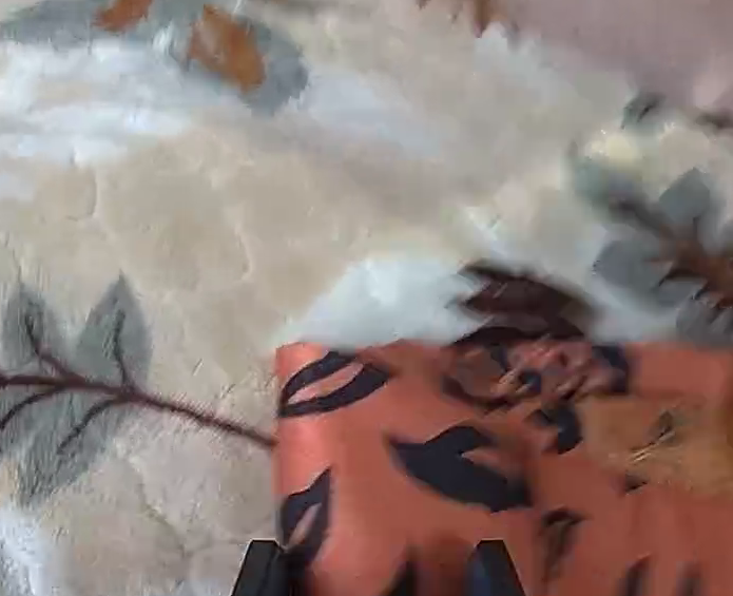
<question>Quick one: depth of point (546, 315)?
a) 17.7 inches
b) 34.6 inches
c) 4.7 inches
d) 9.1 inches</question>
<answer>d) 9.1 inches</answer>
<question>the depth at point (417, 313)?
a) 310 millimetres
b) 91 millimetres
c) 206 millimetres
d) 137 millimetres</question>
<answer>c) 206 millimetres</answer>
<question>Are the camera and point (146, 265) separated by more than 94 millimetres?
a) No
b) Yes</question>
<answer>b) Yes</answer>
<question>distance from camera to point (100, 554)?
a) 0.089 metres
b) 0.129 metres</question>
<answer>b) 0.129 metres</answer>
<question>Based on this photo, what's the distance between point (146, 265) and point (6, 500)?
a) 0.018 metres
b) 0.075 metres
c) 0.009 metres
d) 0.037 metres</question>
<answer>b) 0.075 metres</answer>
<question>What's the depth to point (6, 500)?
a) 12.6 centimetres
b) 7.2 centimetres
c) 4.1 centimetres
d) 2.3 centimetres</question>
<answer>a) 12.6 centimetres</answer>
